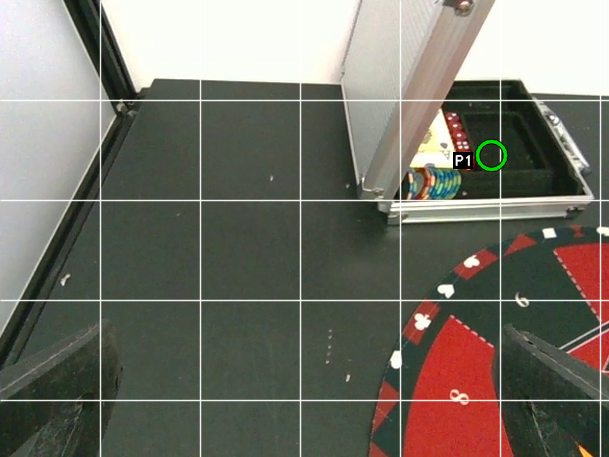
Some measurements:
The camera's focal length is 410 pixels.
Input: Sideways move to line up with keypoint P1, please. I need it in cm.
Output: right by 20.9
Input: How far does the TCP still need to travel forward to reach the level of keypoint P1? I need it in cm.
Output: 38.5
